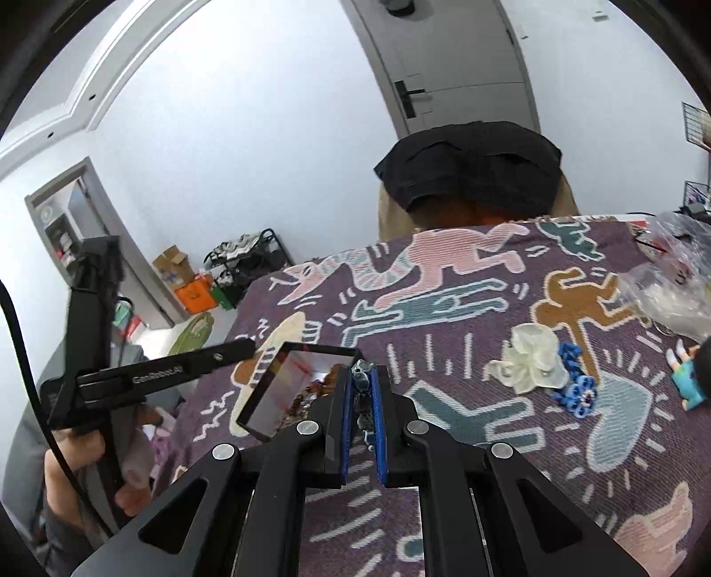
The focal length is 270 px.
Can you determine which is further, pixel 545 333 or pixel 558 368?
pixel 545 333

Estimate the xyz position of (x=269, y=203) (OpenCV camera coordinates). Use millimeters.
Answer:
(-628, -709, 1746)

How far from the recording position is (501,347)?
27.2 cm

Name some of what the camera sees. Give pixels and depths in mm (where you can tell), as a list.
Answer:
- pale white hair clip (531, 364): 218 mm
- grey bead bracelet (361, 389)
- box (262, 391): 279 mm
- cloth (467, 275): 381 mm

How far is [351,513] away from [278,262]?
6.185 ft

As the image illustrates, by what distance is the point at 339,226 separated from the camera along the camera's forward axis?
5.958ft

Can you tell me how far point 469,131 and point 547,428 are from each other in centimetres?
67.0

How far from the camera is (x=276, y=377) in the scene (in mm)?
298

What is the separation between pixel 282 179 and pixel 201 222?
0.85 metres

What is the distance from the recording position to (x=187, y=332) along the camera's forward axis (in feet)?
7.25

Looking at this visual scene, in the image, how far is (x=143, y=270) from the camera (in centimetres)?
204.4

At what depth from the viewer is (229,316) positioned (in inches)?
83.66

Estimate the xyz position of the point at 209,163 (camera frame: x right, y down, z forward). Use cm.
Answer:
(-108.4, -102.4, 155.3)

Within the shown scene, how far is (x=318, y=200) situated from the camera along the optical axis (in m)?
1.70

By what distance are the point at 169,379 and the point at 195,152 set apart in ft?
6.87

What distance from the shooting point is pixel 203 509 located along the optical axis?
0.04 metres

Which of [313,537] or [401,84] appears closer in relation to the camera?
[313,537]

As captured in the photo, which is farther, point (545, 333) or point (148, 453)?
point (545, 333)
